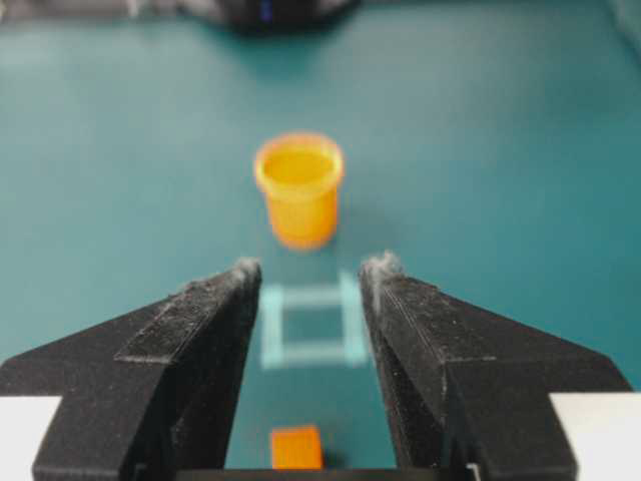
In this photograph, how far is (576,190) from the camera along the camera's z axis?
0.52 m

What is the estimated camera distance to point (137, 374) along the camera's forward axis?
0.275 feet

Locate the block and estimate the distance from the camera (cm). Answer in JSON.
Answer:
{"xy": [295, 447], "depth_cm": 33.9}

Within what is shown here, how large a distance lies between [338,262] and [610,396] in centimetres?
39.8

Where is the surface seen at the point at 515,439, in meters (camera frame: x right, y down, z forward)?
(0.024, 0.022, 0.077)

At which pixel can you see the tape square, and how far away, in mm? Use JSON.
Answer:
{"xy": [311, 326], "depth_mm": 437}

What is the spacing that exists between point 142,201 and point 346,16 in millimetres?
361

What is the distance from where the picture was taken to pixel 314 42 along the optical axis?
0.71 meters

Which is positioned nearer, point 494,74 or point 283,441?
point 283,441

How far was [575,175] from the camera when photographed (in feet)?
1.76

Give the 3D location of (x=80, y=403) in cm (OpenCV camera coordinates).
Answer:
(-2.8, 1.8, 7.8)

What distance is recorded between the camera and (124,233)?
1.662 ft

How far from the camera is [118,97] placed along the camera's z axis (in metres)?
0.65

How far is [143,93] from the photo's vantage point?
0.65 m

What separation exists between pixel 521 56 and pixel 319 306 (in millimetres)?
386

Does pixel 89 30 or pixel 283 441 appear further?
pixel 89 30

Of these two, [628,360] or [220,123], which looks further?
[220,123]

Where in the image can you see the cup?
[297, 188]

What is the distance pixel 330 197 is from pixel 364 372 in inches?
4.95

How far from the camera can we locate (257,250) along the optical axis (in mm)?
488
